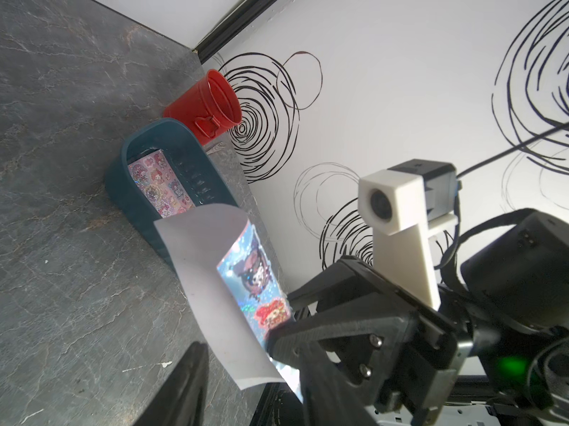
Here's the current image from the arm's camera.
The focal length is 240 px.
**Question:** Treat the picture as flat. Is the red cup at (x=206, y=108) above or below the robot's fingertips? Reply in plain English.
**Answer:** In the picture, the red cup at (x=206, y=108) is above the robot's fingertips.

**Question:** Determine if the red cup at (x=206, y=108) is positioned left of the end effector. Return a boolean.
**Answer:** true

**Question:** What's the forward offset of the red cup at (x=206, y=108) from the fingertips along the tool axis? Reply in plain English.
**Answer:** Moving straight along its axis, the tool tip reaches the level of the red cup at (x=206, y=108) after 371 mm.

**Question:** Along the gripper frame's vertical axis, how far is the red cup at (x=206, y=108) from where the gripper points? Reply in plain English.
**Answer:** In the end effector's frame, the vertical correction needed to align with the red cup at (x=206, y=108) is 57 mm up.

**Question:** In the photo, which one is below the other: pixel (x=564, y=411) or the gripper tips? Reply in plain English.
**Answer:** In the photo, pixel (x=564, y=411) is below the gripper tips.

